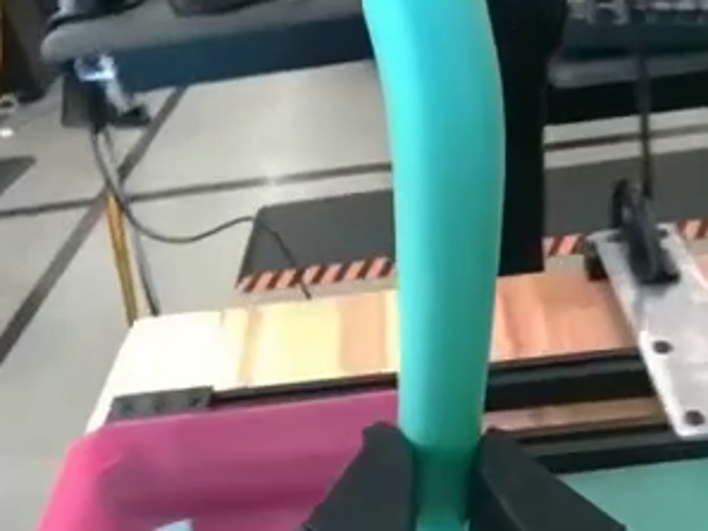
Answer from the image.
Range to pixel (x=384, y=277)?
210.0 cm.
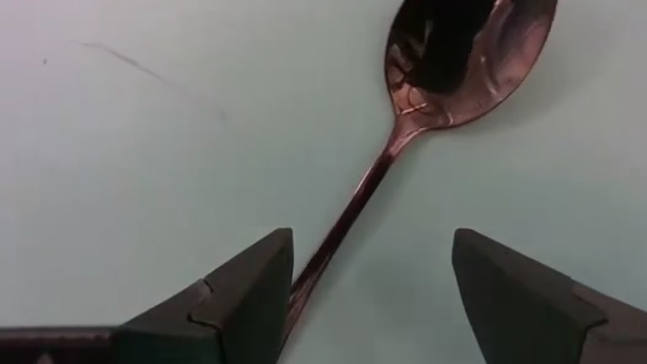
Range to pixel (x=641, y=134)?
11.2 cm.
